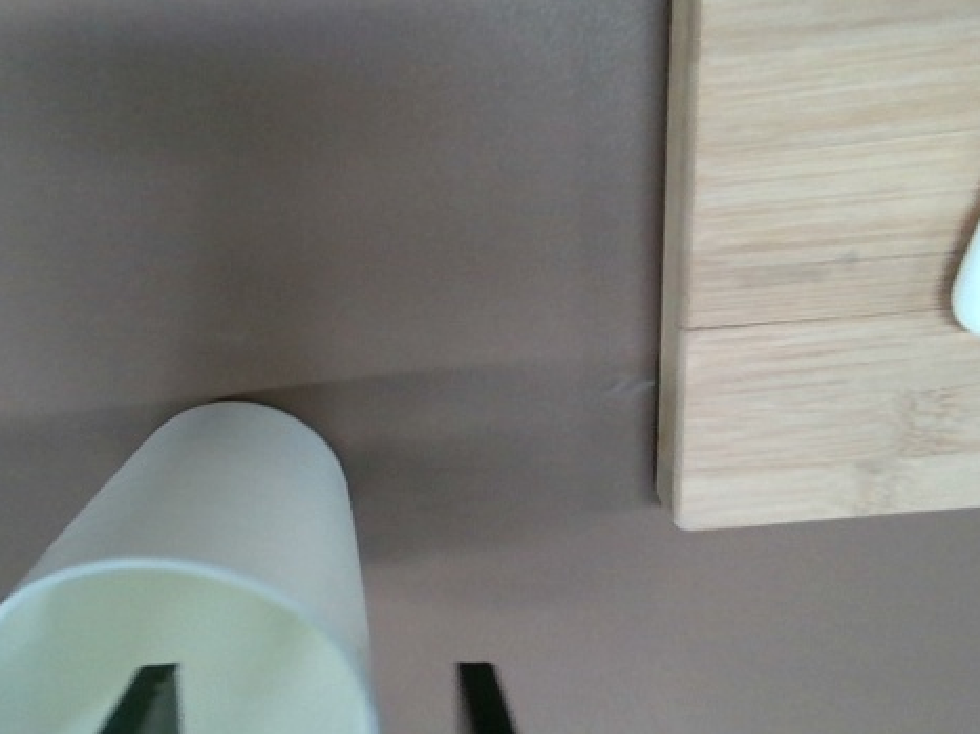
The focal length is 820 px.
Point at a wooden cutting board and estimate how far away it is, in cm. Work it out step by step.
Pixel: (853, 76)
Edge pixels: (668, 212), (976, 212)
Span in pixels = 976 - 668 = 308 px
Physical span: about 6.3 cm
Distance = focal length * physical span / span in pixels = 820 * 6.3 / 308 = 16.8 cm
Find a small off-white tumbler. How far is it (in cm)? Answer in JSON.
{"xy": [208, 563], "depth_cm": 13.0}
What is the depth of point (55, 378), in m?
0.201
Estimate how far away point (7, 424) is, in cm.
20.7
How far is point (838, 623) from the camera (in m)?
0.231
